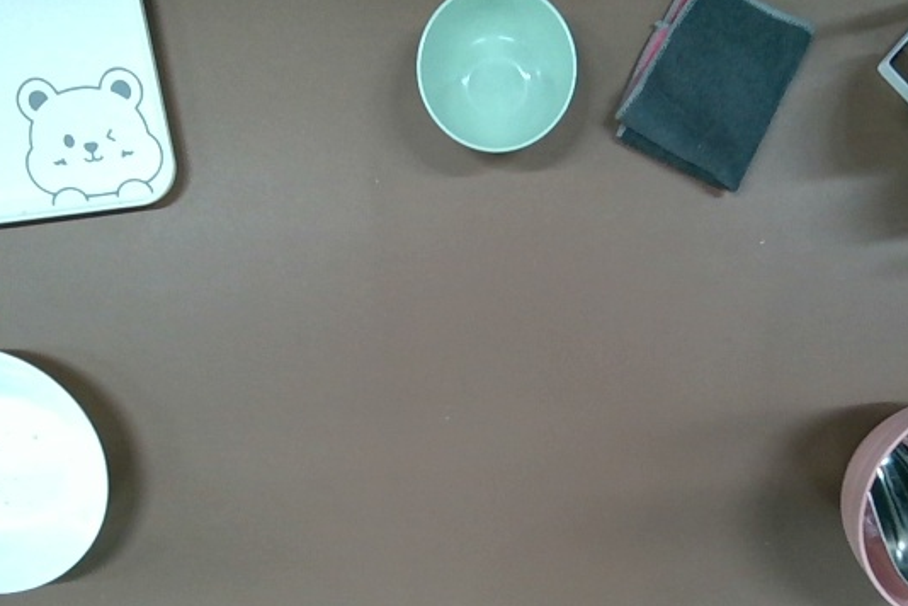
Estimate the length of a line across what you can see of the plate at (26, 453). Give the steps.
Real size: about 20.6 cm
Opposite edges: (28, 363), (28, 588)
Size in pixels = 588 - 363 = 225 px
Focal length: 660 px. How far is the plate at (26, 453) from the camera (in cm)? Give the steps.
Distance = focal length * real size / size in pixels = 660 * 20.6 / 225 = 60.4 cm
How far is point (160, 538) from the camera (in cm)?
61.8
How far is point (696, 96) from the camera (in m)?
0.528
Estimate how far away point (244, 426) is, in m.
0.598
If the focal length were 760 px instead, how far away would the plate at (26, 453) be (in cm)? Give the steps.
Distance = focal length * real size / size in pixels = 760 * 20.6 / 225 = 69.6 cm
